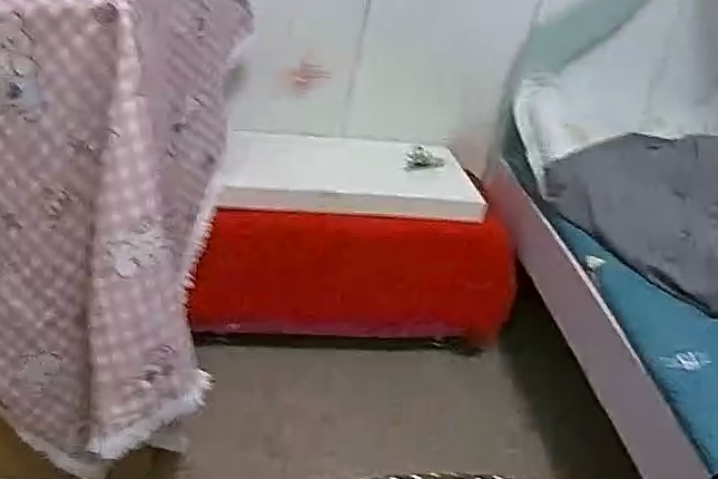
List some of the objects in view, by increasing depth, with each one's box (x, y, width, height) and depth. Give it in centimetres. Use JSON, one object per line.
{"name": "red storage bench", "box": [189, 133, 328, 213], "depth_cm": 133.2}
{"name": "white board", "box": [218, 130, 270, 93], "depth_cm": 138.1}

